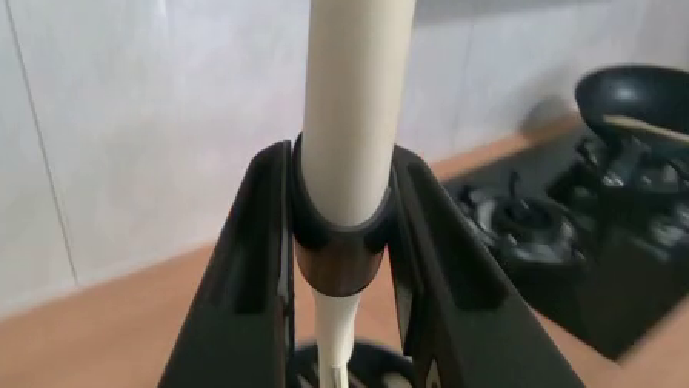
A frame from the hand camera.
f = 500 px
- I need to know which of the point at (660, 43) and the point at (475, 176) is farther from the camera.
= point at (660, 43)
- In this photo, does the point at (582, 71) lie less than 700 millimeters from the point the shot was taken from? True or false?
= false
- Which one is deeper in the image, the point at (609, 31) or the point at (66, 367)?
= point at (609, 31)
